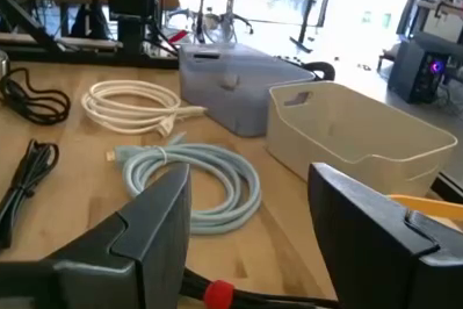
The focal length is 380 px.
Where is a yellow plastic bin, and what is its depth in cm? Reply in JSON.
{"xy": [335, 128], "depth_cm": 55.1}
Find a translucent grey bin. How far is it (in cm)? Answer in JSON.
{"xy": [230, 98], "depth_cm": 53.4}
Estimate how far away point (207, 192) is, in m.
0.402
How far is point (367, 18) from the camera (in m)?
4.575
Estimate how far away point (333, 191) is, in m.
0.093
